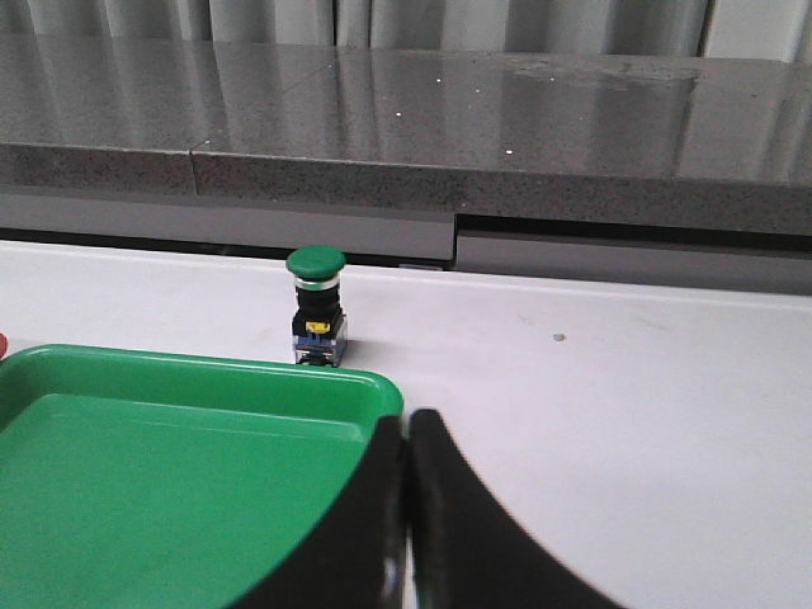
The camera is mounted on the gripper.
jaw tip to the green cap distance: 29.3 centimeters
